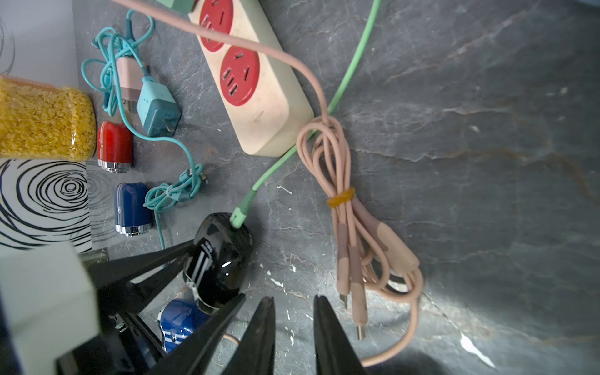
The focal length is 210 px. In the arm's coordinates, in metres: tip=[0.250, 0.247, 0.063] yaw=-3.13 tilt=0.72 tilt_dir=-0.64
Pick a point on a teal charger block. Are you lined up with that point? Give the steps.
Teal charger block: at (159, 112)
Where the gripper would land if lowered straight down: (342, 263)
Offset right in the image ≈ -0.192 m
Offset up in the image ≈ 0.115 m
Image right, in the arm's axes = (cos(yaw), sin(yaw)) = (cos(-3.13), sin(-3.13)) = (-1.000, -0.012)
Image up, in the arm's axes = (-sin(yaw), cos(yaw)) = (0.012, -1.000)
Move = offset right × image right + offset up × image up = -0.192 × (-1.000, -0.012) + 0.115 × (0.012, -1.000) = (0.193, -0.113) m
Goal = tip + move = (0.250, 0.247) + (0.193, -0.113) = (0.443, 0.134) m
Length of the move = √(0.193² + (-0.113)²) = 0.224 m
Lined up (within 0.02 m)? 0.224 ≥ 0.02, so no
